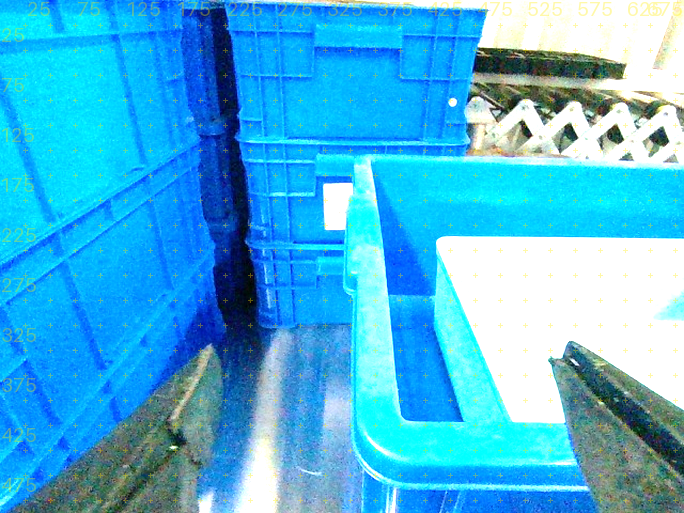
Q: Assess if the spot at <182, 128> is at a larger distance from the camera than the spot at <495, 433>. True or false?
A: true
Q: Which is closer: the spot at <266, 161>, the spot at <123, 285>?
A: spot at <123, 285>
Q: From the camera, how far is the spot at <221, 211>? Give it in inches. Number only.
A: 25.7
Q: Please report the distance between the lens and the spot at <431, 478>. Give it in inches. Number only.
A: 5.8
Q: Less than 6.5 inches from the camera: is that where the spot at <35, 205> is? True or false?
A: false
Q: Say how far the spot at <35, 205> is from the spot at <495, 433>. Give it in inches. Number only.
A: 13.5
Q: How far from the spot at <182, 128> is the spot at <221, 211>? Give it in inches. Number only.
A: 6.3
